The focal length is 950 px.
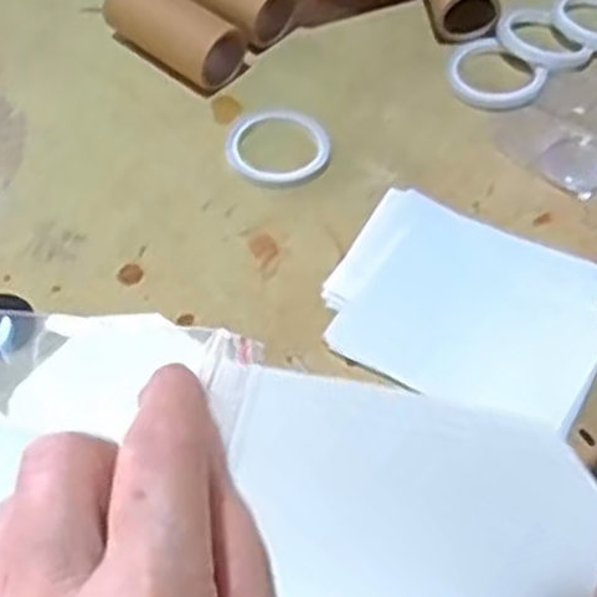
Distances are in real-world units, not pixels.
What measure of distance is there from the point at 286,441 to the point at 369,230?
0.184 m

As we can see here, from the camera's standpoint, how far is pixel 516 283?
0.412 metres

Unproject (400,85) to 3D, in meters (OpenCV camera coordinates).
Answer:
(0.050, -0.106, 0.489)

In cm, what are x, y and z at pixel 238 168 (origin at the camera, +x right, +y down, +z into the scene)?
(-2.8, -6.1, 45.1)

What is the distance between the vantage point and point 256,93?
0.482m

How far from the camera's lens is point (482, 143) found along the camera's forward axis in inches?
18.32

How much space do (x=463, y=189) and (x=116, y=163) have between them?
0.163m

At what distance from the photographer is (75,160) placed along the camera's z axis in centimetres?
45.2

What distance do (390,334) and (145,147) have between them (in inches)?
6.18

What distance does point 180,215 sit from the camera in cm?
43.4

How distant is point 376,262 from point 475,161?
0.082 meters

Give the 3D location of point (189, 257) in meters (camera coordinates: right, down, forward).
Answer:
(-0.048, -0.018, 0.419)

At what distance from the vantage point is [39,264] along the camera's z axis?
414 millimetres

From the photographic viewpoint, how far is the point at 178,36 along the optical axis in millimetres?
476

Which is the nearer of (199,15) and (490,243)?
(490,243)

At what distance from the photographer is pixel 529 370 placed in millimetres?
383

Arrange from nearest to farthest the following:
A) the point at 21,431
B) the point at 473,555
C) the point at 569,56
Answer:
the point at 473,555, the point at 21,431, the point at 569,56

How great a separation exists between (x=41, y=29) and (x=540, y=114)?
26.3cm

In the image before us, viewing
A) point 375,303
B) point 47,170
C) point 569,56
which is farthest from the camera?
point 569,56

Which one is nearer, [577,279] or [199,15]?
[577,279]

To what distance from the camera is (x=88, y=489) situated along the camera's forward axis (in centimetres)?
20.9

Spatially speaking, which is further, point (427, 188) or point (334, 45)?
point (334, 45)

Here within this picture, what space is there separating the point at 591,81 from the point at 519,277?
0.133 m
